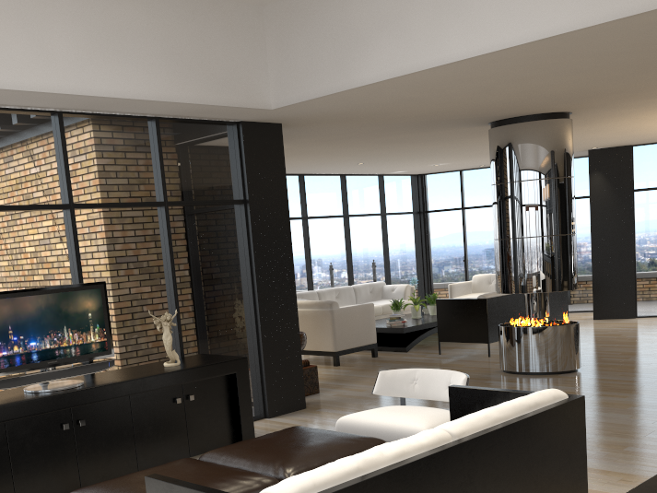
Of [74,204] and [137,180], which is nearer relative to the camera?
[74,204]

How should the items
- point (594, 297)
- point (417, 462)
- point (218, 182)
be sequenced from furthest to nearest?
point (594, 297) > point (218, 182) > point (417, 462)

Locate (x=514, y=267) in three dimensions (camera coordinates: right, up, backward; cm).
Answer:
(200, -23, -880)

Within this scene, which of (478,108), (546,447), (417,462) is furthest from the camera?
(478,108)

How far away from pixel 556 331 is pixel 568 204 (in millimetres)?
1338

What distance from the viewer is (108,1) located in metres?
6.04

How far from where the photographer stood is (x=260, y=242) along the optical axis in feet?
24.9

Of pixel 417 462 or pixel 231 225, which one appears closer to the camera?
pixel 417 462

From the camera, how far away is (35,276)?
6165 millimetres

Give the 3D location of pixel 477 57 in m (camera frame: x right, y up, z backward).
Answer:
(1.00, 1.24, -5.66)

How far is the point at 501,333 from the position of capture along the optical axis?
354 inches

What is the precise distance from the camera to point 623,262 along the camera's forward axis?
1313 cm

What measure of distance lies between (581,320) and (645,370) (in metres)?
5.04

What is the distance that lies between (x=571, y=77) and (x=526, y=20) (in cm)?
154

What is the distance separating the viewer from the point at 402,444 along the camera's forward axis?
3.11m

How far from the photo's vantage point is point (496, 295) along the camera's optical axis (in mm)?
10472

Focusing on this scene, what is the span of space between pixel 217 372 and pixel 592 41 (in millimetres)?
3546

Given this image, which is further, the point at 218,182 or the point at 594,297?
the point at 594,297

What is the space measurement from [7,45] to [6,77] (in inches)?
8.1

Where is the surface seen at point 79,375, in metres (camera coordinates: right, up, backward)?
(-1.80, -0.93, -5.82)

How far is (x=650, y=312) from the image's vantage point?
42.9ft

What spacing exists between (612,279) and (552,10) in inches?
348

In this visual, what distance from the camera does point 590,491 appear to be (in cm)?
471
